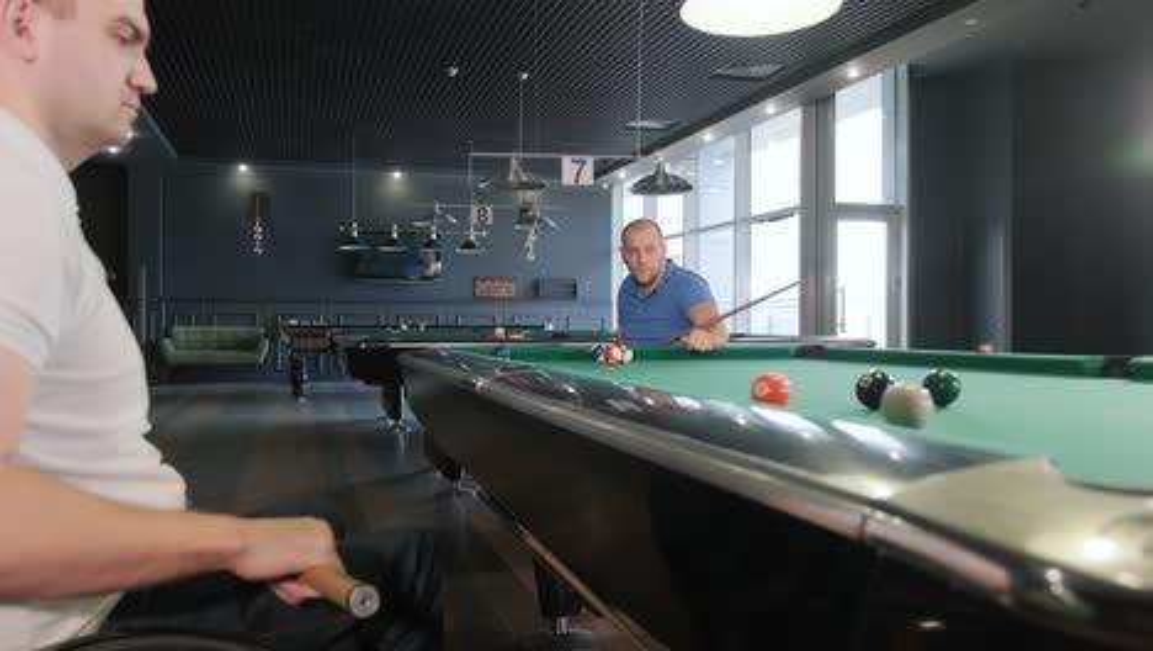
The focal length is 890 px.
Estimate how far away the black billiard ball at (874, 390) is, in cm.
178.4
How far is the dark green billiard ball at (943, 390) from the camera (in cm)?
182.9
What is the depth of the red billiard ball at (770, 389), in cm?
189.5
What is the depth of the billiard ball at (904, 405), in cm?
151.2
